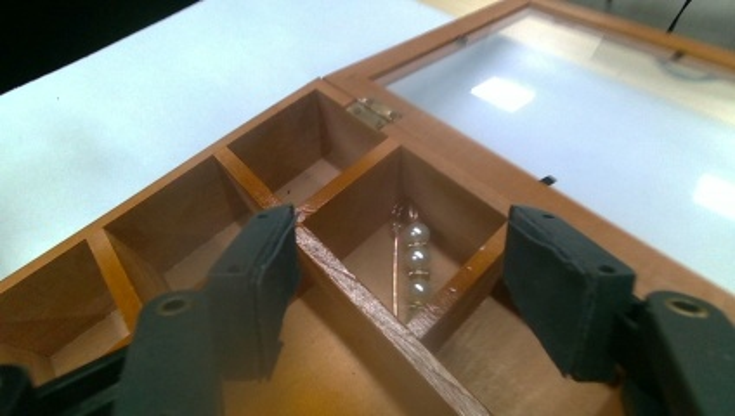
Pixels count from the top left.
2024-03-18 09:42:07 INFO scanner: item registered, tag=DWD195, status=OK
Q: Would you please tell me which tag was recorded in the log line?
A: The recorded tag is DWD195.
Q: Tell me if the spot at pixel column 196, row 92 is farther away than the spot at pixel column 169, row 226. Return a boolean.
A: True
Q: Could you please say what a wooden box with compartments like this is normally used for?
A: Storing and organising small items
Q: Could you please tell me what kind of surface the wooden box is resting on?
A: A white tabletop
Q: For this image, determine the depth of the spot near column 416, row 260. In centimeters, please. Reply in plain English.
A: Seen from the camera, the spot near column 416, row 260 lies at a depth of 18.2 cm.
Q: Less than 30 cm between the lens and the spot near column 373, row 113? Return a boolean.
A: True
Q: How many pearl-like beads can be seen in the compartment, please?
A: There are three pearl-like beads.
